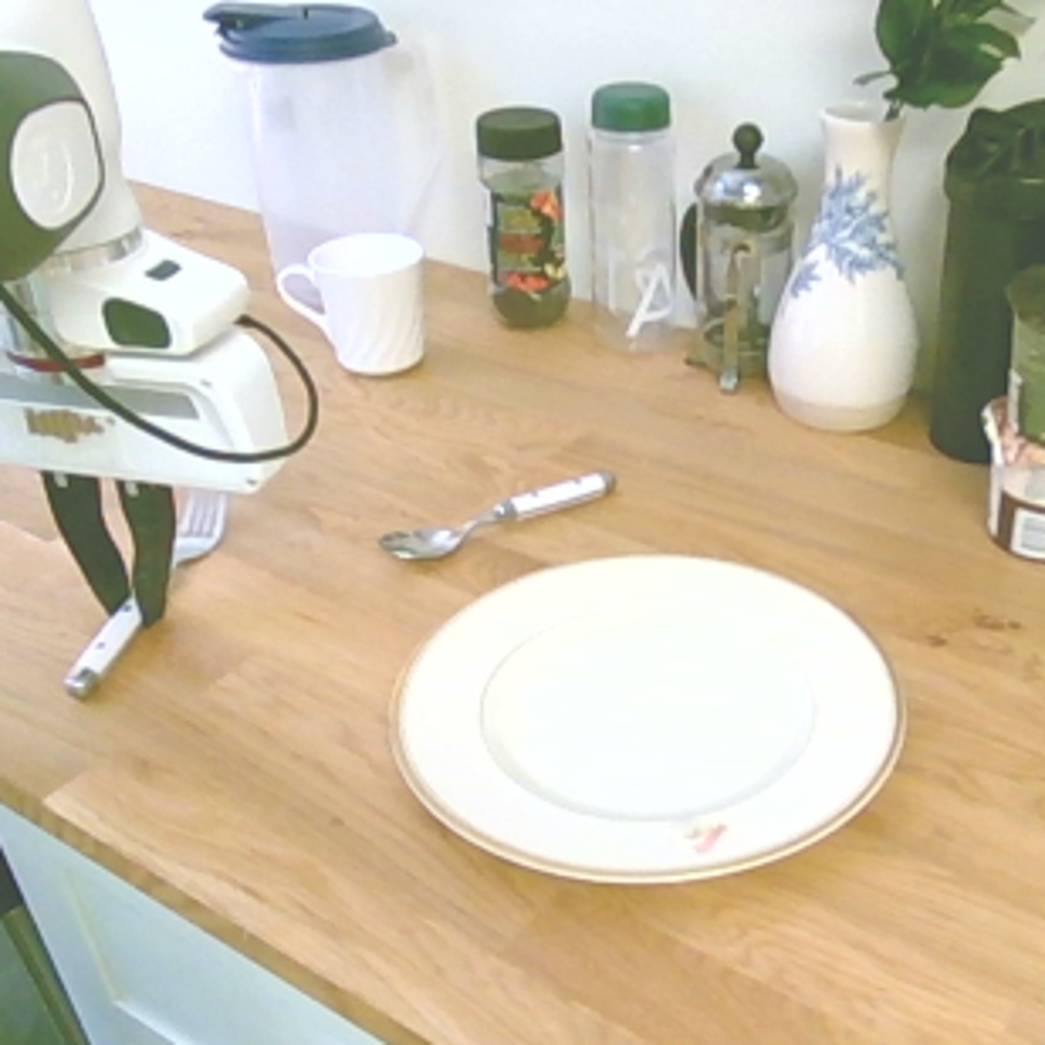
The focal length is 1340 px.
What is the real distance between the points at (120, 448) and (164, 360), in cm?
6.8
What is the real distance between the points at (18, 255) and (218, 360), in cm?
11.8
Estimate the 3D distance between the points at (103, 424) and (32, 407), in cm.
3.8
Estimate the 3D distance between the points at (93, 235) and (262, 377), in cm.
9.7
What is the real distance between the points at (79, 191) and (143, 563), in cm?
22.5
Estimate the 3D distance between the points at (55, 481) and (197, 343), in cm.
14.4
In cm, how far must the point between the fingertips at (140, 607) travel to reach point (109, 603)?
1.7
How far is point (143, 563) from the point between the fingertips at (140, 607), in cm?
4.3
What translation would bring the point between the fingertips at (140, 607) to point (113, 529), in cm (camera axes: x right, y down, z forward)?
-0.7, -4.2, -2.0
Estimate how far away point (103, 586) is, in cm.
74.0
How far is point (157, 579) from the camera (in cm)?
73.1
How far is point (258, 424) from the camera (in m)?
0.661
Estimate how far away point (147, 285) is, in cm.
62.1
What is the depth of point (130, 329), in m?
0.618
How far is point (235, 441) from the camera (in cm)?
65.4
